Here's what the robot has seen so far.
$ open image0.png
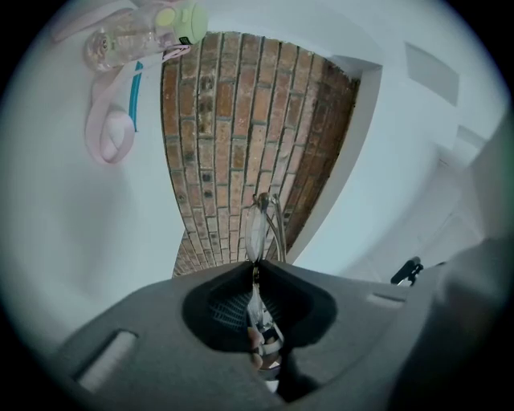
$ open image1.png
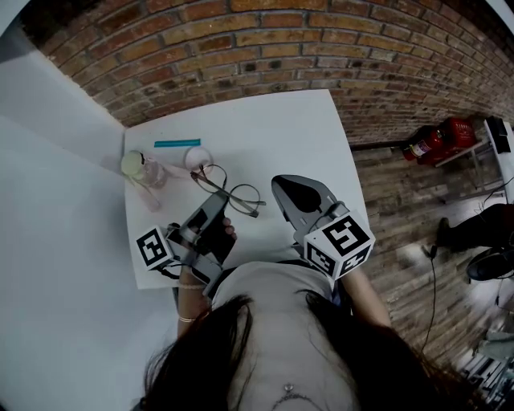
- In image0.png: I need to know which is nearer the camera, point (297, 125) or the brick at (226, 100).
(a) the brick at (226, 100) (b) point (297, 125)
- a
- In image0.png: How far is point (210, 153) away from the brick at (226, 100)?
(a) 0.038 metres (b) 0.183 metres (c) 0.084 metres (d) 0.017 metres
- b
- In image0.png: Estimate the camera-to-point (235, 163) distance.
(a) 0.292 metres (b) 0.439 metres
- b
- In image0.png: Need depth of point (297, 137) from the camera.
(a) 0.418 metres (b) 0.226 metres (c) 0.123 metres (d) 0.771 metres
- a
